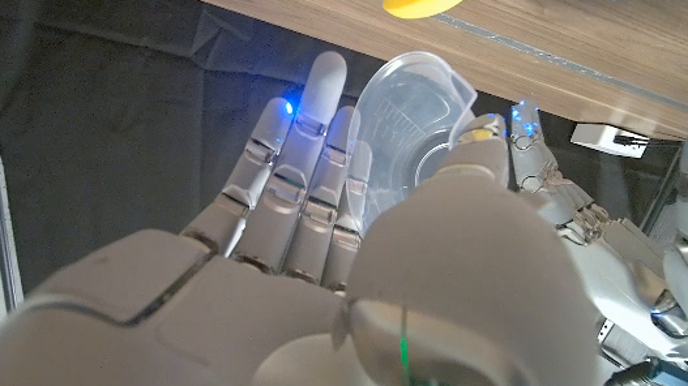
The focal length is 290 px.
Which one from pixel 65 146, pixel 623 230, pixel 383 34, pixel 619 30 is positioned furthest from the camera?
pixel 65 146

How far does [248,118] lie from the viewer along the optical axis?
1.928 feet

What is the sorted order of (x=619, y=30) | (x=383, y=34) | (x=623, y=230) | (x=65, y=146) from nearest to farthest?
(x=623, y=230) < (x=619, y=30) < (x=383, y=34) < (x=65, y=146)

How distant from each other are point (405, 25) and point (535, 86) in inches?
11.62

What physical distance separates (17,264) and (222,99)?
1.836 feet

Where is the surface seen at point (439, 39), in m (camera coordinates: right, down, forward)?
(0.133, -0.200, 0.440)

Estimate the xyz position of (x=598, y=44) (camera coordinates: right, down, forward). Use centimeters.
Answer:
(27.8, -14.9, 35.4)

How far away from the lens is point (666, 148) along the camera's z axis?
0.81 m

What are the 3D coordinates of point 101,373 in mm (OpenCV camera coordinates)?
(-40, 27, 42)

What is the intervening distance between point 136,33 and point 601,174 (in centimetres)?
109.3

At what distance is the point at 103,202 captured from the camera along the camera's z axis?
57.0cm

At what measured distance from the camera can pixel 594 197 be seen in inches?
32.25

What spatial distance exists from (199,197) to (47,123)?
0.30 meters

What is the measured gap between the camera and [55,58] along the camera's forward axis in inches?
19.52

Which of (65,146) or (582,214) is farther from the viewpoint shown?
(65,146)

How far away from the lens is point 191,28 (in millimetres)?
529

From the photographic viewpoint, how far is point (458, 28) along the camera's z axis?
38.6 centimetres

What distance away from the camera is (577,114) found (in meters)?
0.69

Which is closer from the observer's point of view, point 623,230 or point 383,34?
point 623,230

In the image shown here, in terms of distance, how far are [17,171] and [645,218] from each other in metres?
1.51

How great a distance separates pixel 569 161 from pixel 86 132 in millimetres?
1086

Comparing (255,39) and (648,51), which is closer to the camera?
(648,51)

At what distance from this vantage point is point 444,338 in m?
0.05
